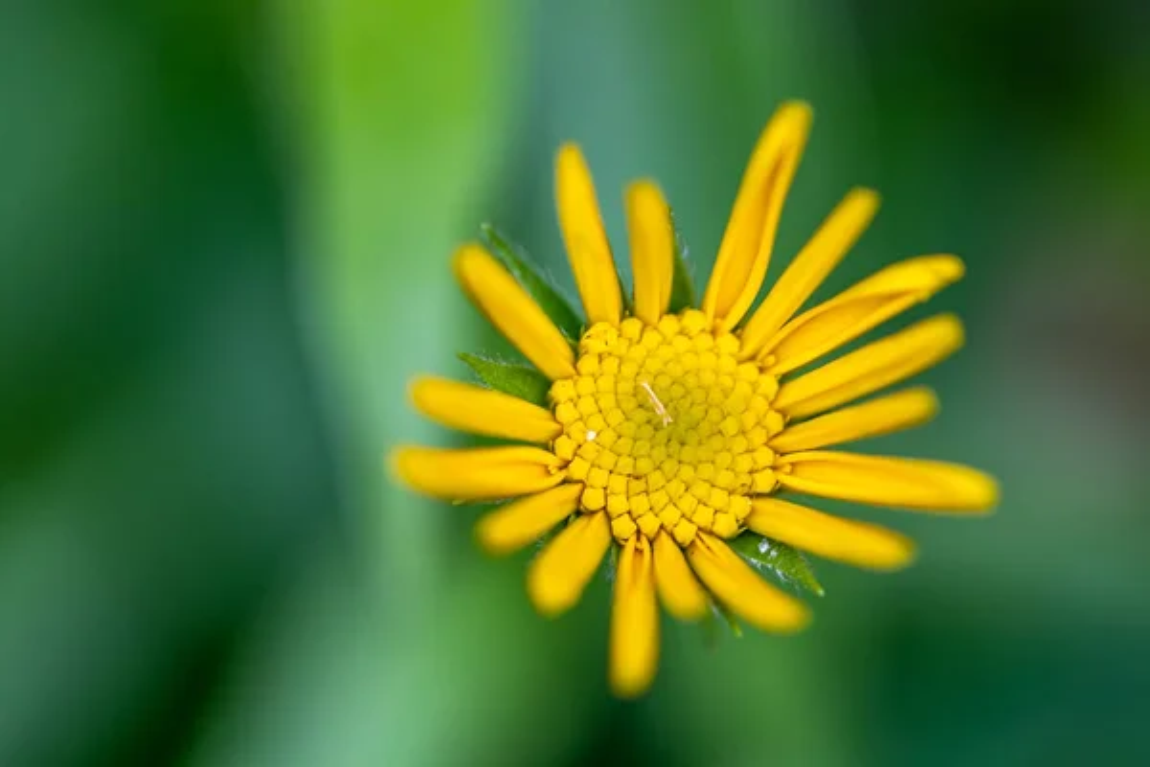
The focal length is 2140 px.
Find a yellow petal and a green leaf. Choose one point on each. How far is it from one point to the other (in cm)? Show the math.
Yellow petal: pixel (756, 217), depth ≈ 14.0 cm
Green leaf: pixel (533, 280), depth ≈ 14.4 cm
Gap in the image plane ≈ 1.5 cm
Depth gap = 14.4 - 14.0 = 0.4 cm
Straight-line distance = √(gap in the image plane² + depth gap²) = √(1.5² + 0.4²) = 1.6 cm
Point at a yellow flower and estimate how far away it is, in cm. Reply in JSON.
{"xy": [694, 409], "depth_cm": 14.7}
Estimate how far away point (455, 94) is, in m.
0.182
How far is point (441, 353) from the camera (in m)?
0.178
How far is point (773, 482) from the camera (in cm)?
14.5
